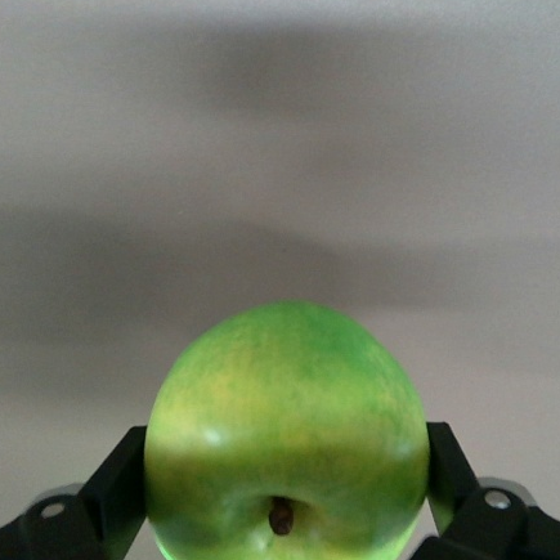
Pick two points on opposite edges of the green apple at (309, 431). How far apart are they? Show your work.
Real size ≈ 7.3 cm
Edges: (147, 431), (426, 431)
Apparent size = 426 - 147 = 279 px
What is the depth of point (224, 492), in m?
0.117
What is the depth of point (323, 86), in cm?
20.9
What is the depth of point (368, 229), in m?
0.238
